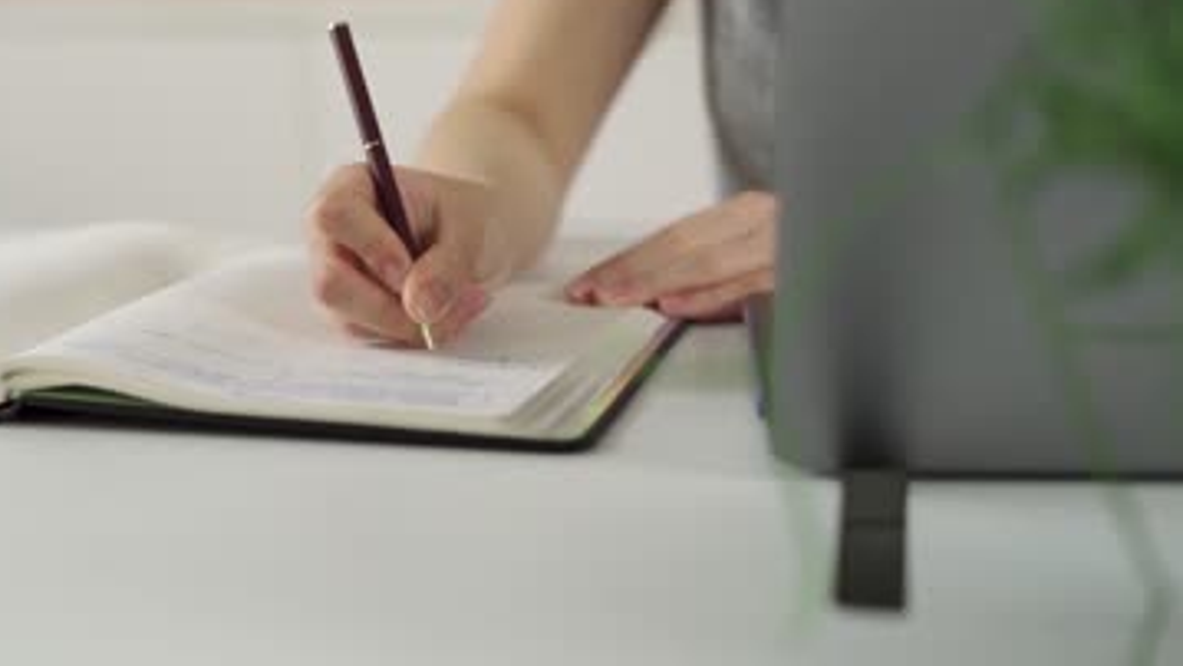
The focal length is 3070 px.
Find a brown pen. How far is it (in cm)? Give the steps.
Location: (377, 150)
Endpoints: (337, 24), (433, 347)
Size in the image = sqrt((433 - 337)^2 + (347 - 24)^2) = 337 px
Real size ≈ 12.8 cm
Distance = focal length * real size / size in the image = 3070 * 12.8 / 337 = 116.6 cm
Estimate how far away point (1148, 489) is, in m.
0.91
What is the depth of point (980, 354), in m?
0.85
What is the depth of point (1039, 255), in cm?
83.6
